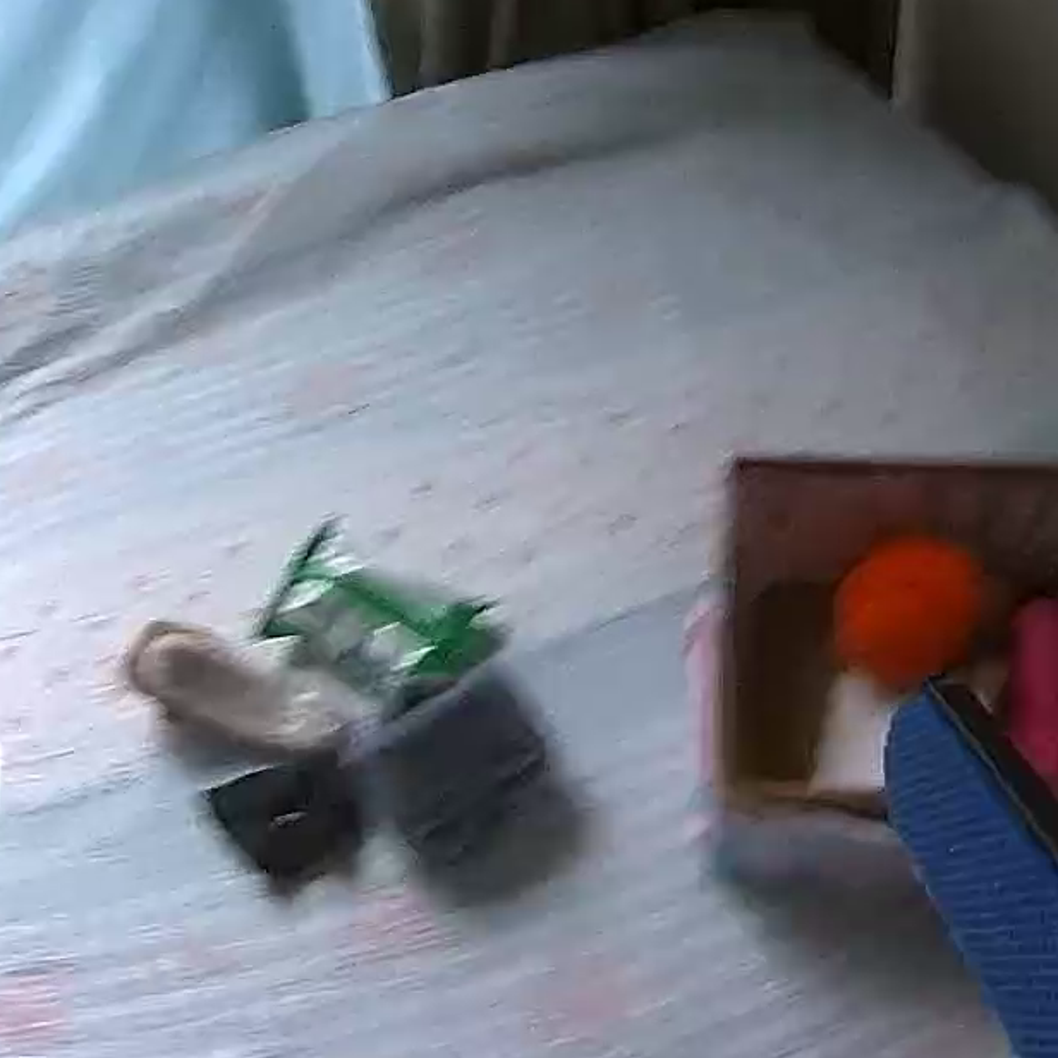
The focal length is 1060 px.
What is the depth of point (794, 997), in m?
0.39
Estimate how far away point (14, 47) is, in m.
0.98
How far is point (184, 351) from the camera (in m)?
0.74
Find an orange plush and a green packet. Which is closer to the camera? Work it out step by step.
Orange plush: pixel (912, 603), depth ≈ 44.3 cm
Green packet: pixel (397, 643), depth ≈ 53.3 cm
Comparison: 44.3 < 53.3
Answer: orange plush
